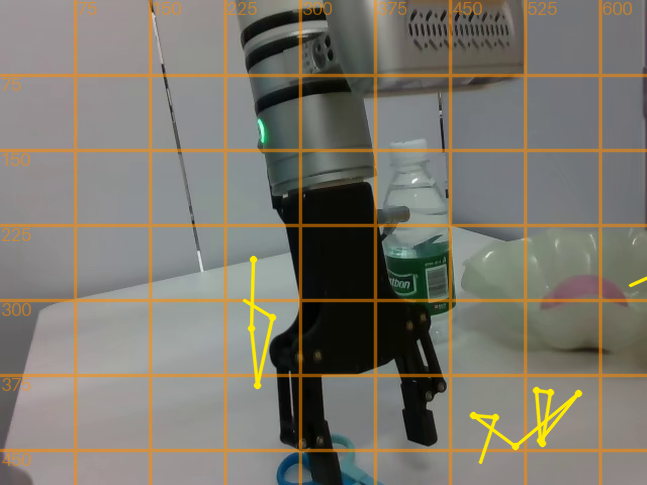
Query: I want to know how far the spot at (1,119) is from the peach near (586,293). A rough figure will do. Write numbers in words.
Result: Seventy centimetres.
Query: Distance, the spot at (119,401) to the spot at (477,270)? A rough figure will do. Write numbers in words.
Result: Thirty-three centimetres.
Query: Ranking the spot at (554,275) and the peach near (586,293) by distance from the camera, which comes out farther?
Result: The spot at (554,275).
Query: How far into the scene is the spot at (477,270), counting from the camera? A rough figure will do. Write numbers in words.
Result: Fifty-seven centimetres.
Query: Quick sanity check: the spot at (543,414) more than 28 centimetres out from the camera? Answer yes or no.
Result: Yes.
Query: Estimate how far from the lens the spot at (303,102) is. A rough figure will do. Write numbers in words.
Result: Twenty-nine centimetres.
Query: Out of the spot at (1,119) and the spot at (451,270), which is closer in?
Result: The spot at (451,270).
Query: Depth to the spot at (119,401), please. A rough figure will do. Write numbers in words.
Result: Fifty-one centimetres.
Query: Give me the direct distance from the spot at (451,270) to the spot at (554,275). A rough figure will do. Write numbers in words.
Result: Fourteen centimetres.
